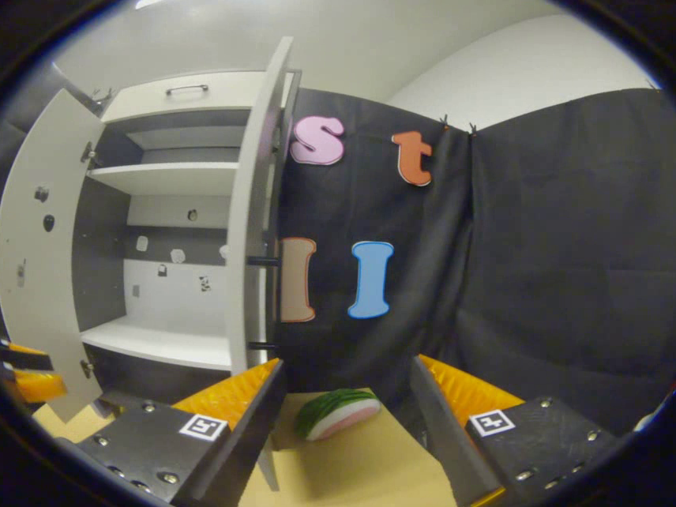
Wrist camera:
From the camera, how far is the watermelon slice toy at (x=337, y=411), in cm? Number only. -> 58
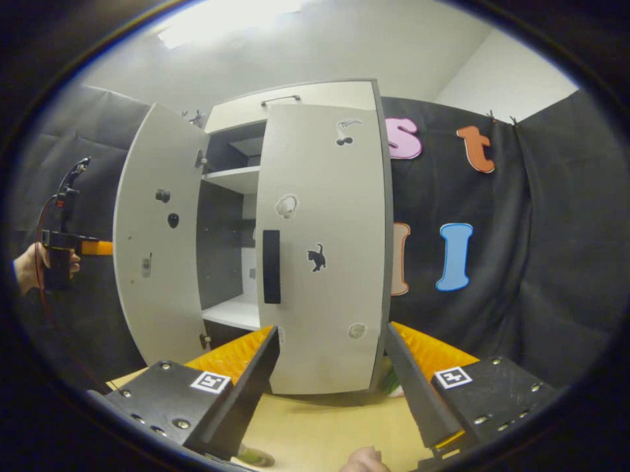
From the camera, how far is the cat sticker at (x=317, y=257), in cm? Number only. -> 41
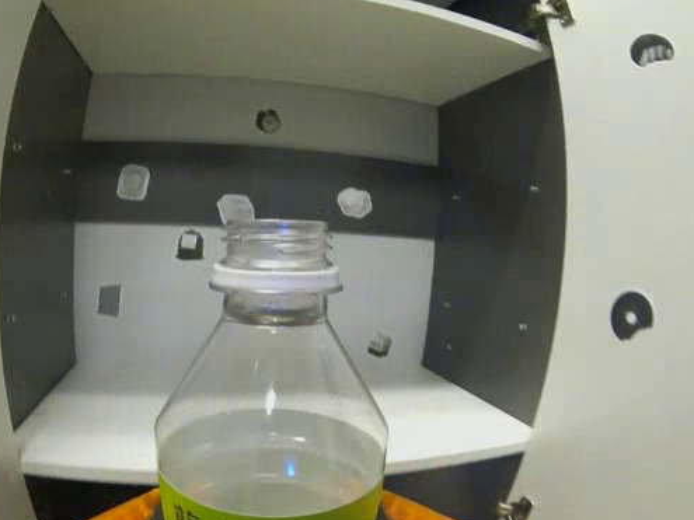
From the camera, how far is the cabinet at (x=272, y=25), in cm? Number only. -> 39
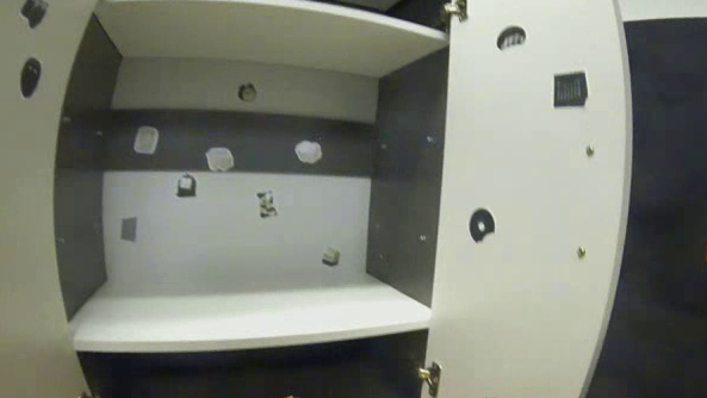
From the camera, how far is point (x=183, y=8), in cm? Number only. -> 39
